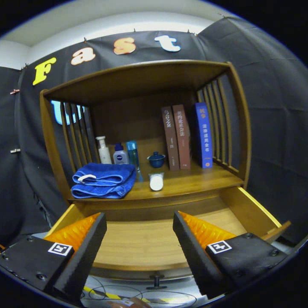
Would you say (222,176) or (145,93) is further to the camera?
(145,93)

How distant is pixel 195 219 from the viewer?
0.115 m

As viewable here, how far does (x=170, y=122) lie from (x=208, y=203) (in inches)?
14.07

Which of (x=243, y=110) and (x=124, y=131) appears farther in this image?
(x=124, y=131)

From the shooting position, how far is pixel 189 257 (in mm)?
73

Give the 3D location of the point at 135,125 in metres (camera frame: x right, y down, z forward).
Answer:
(-0.085, -0.153, 0.640)

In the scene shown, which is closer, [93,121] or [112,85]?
[112,85]

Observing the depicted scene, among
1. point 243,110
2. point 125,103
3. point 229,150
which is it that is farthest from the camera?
point 125,103

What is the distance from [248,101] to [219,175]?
75.1cm

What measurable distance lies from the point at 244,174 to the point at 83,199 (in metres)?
0.467

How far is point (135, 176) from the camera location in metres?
0.483

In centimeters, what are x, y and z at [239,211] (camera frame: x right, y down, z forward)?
(25.9, 18.6, 32.4)

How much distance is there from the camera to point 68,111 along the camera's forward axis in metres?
0.436

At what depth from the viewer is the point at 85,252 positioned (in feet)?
0.203

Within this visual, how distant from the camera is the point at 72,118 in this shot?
1.462ft

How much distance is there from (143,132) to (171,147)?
0.669 ft

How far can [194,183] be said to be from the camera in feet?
1.294

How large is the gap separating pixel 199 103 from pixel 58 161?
50.6 centimetres

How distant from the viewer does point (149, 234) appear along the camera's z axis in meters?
0.344

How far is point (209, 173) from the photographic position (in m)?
0.441

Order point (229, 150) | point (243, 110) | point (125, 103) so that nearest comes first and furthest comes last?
point (243, 110)
point (229, 150)
point (125, 103)

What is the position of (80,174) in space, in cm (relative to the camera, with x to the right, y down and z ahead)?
(-21.8, 6.9, 36.9)

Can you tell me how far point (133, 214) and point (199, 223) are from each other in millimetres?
398
